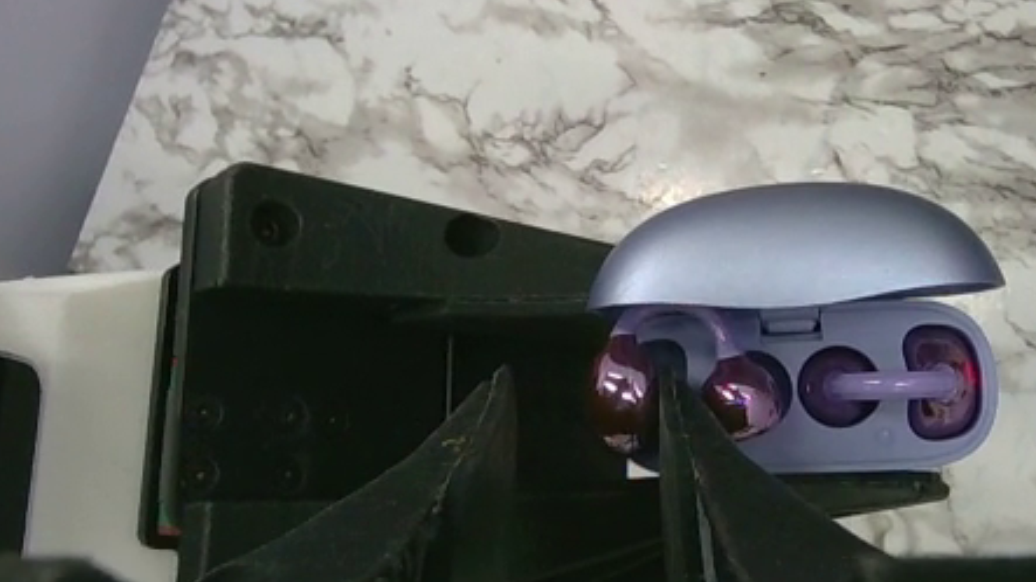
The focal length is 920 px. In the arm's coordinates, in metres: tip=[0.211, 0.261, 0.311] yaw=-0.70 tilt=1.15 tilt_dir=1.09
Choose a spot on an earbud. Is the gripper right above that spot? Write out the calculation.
Earbud: at (744, 396)
Going straight down, the gripper lands at: (592, 405)
Error right in the image ≈ 0.024 m
Error up in the image ≈ 0.001 m
Image right, in the arm's axes = (cos(yaw), sin(yaw)) = (cos(-0.70), sin(-0.70)) = (0.765, -0.644)
Image up, in the arm's axes = (-sin(yaw), cos(yaw)) = (0.644, 0.765)
Move = error right × image right + error up × image up = 0.024 × (0.765, -0.644) + 0.001 × (0.644, 0.765) = (0.019, -0.015) m
Target = tip + move = (0.211, 0.261) + (0.019, -0.015) = (0.230, 0.246) m
Length of the move = √(0.019² + (-0.015)²) = 0.024 m
Lined up (within 0.02 m)? 0.024 ≥ 0.02, so no
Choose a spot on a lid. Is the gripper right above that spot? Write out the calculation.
Lid: at (822, 241)
Going straight down, the gripper lands at: (592, 405)
Error right in the image ≈ 0.041 m
Error up in the image ≈ 0.020 m
Image right, in the arm's axes = (cos(yaw), sin(yaw)) = (cos(-0.70), sin(-0.70)) = (0.765, -0.644)
Image up, in the arm's axes = (-sin(yaw), cos(yaw)) = (0.644, 0.765)
Move = error right × image right + error up × image up = 0.041 × (0.765, -0.644) + 0.020 × (0.644, 0.765) = (0.044, -0.011) m
Target = tip + move = (0.211, 0.261) + (0.044, -0.011) = (0.255, 0.250) m
Length of the move = √(0.044² + (-0.011)²) = 0.045 m
Lined up (within 0.02 m)? 0.045 ≥ 0.02, so no
